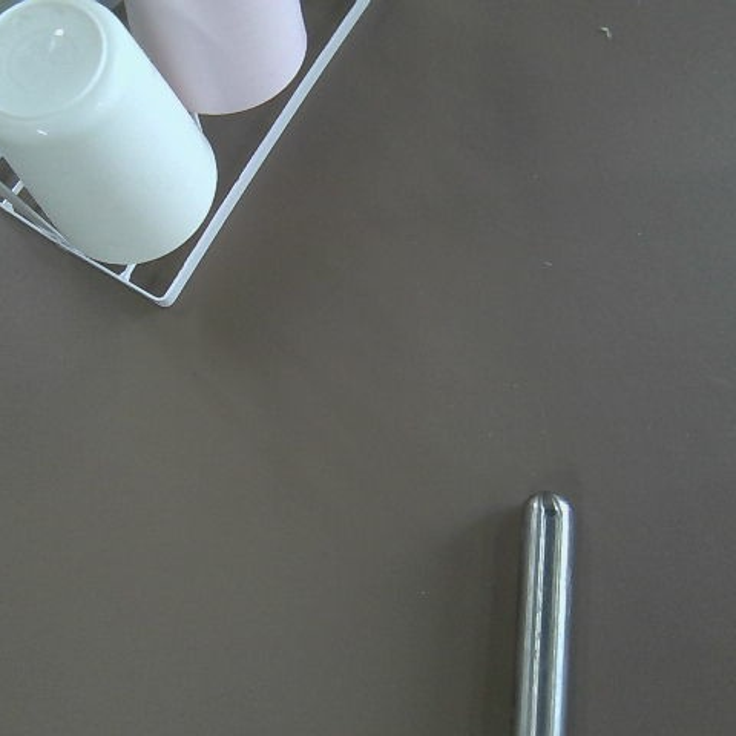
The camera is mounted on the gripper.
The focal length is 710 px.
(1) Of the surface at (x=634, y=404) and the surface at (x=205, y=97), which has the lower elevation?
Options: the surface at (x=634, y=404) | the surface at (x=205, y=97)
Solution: the surface at (x=634, y=404)
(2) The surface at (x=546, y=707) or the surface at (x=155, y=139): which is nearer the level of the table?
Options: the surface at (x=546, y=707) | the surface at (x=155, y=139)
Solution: the surface at (x=546, y=707)
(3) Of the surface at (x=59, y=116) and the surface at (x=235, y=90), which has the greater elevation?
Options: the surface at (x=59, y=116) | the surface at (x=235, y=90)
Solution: the surface at (x=59, y=116)
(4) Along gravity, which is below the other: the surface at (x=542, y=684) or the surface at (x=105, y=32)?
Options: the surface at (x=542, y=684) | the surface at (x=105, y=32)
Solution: the surface at (x=542, y=684)
